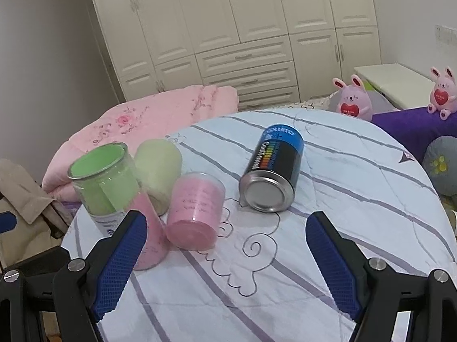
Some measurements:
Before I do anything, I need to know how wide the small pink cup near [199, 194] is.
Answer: About 5.4 centimeters.
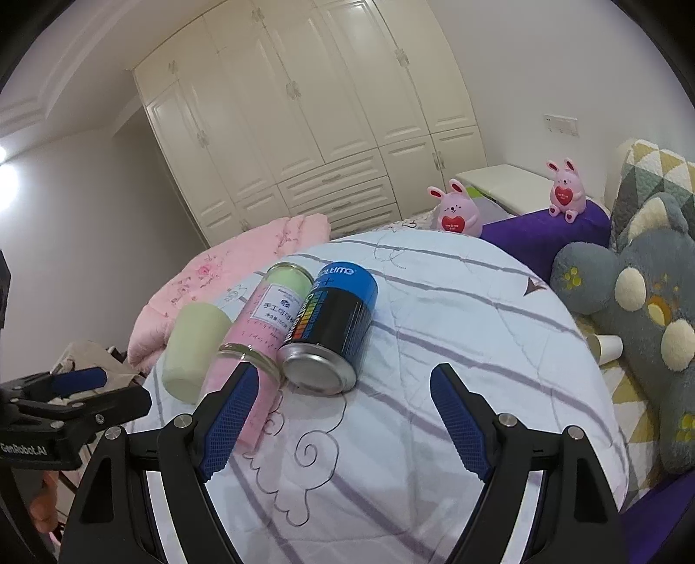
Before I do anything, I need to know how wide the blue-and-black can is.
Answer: About 5.4 centimeters.
